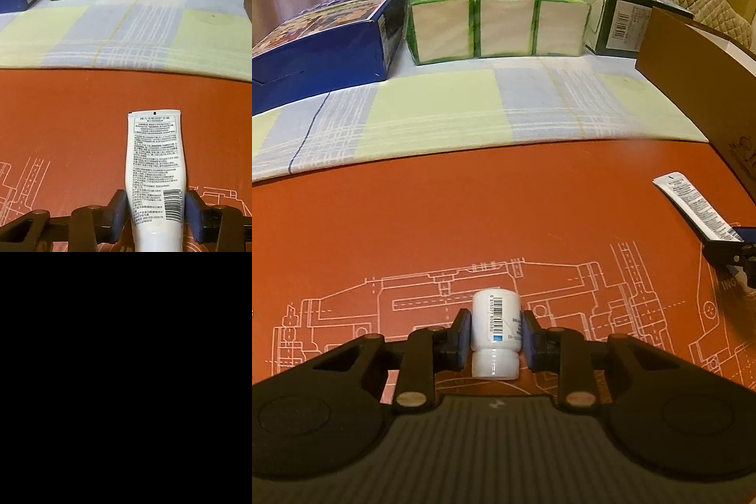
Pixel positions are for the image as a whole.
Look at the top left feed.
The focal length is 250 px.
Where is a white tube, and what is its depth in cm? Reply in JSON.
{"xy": [155, 166], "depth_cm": 16.0}
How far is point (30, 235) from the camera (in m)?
0.070
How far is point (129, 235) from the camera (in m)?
0.142
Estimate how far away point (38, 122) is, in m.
0.219
